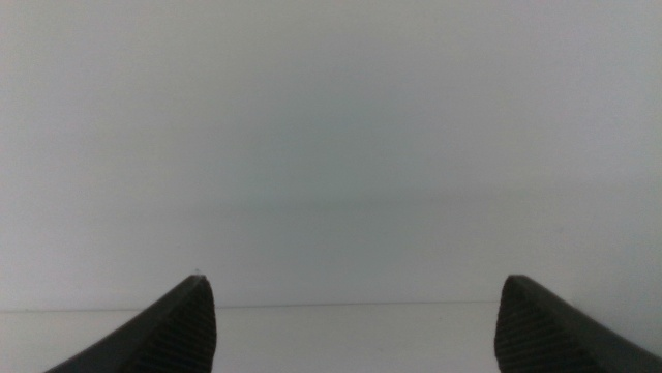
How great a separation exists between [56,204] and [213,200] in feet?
0.771

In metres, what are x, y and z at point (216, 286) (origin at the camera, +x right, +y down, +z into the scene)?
(-0.162, 0.147, 0.705)

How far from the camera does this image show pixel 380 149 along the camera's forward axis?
0.597 m

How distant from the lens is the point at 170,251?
2.259ft

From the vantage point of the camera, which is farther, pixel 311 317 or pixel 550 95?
pixel 311 317

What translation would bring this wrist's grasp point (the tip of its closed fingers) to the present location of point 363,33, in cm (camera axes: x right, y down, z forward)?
(3.9, -21.3, 42.6)

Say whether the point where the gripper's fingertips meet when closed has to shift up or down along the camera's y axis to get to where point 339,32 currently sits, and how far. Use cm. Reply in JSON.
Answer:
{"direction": "up", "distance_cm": 21.4}

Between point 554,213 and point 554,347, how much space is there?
57.4 centimetres

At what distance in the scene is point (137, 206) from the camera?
0.665 metres

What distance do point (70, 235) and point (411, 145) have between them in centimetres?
51.2

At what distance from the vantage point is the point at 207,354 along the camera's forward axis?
0.372 ft

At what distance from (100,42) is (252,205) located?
0.909 ft

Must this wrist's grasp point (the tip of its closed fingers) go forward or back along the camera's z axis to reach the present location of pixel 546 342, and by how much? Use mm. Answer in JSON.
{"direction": "back", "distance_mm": 24}

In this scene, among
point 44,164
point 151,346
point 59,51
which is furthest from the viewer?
point 44,164

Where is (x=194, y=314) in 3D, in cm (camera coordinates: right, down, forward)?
(-2.9, 2.8, 10.4)

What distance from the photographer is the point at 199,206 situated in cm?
65.5

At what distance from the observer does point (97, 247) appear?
700mm

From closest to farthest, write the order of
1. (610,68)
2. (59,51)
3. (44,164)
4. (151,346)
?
(151,346), (610,68), (59,51), (44,164)

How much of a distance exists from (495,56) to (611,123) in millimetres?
162

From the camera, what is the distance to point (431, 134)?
0.583 m

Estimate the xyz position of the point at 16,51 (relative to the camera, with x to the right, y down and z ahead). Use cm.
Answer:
(-39.1, -17.5, 59.5)

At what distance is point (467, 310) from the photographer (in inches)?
25.93

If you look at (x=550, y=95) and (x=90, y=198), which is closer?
(x=550, y=95)

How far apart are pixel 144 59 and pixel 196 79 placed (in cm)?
6.7

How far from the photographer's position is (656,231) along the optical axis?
60.1cm

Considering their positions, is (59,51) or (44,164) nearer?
(59,51)

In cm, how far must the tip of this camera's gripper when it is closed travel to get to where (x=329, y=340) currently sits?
54.1
